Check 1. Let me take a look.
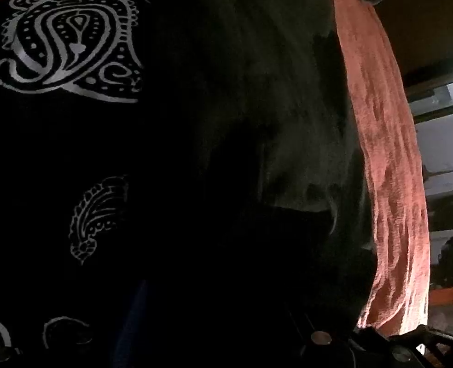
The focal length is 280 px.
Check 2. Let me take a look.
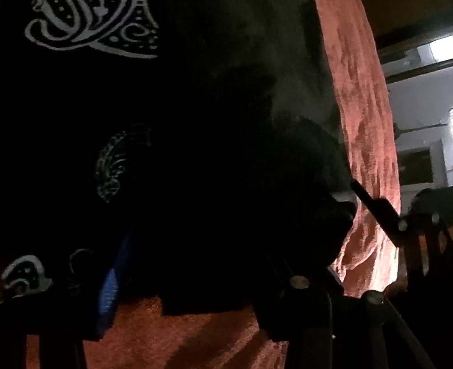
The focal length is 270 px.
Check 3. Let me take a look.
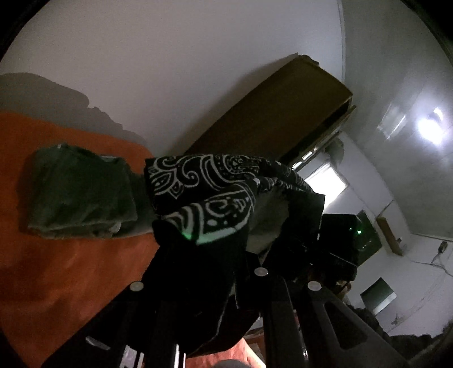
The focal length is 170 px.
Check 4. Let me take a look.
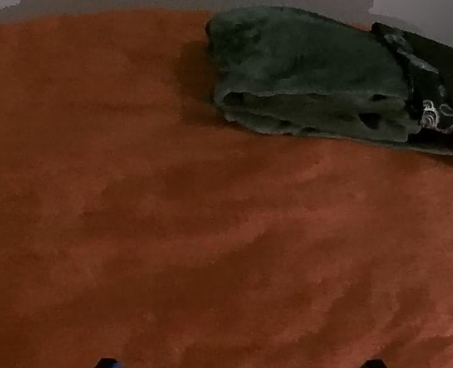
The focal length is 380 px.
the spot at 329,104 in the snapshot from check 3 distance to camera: 84.4 cm
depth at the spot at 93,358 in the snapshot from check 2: 10.3 cm
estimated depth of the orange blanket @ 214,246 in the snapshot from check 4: 38.1 cm
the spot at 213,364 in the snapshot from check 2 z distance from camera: 14.8 cm
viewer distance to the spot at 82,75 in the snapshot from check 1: 9.2 cm
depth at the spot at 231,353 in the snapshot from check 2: 15.8 cm
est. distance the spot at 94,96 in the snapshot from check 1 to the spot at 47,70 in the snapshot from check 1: 2.2 cm
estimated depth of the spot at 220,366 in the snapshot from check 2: 15.1 cm
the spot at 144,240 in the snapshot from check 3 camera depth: 57.6 cm
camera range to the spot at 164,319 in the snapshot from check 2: 12.9 cm
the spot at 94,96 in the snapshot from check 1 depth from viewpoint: 9.5 cm
